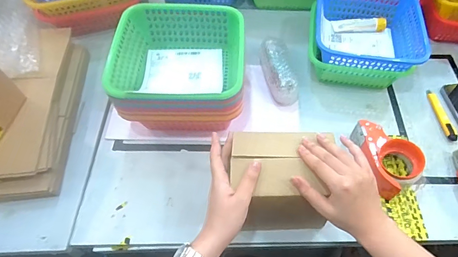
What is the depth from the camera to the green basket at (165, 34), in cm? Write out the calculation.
Edges: (108, 51), (244, 51)
Real size parallel to the image plane ≈ 25.2 cm
Apparent size = 244 − 108 = 136 px
Focal length ≈ 330 px
Depth = focal length × real size / apparent size = 330 × 25.2 / 136 = 61.1 cm
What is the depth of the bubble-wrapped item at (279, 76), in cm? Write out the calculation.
Edges: (267, 38), (289, 105)
Real size parallel to the image plane ≈ 15.4 cm
Apparent size = √((289 − 267)² + (105 − 38)²) = 71 px
Depth = focal length × real size / apparent size = 330 × 15.4 / 71 = 71.6 cm
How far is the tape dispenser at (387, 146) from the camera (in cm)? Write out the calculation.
Edges: (359, 120), (398, 193)
Real size parallel to the image plane ≈ 15.5 cm
Apparent size = √((398 − 359)² + (193 − 120)²) = 83 px
Depth = focal length × real size / apparent size = 330 × 15.5 / 83 = 61.6 cm
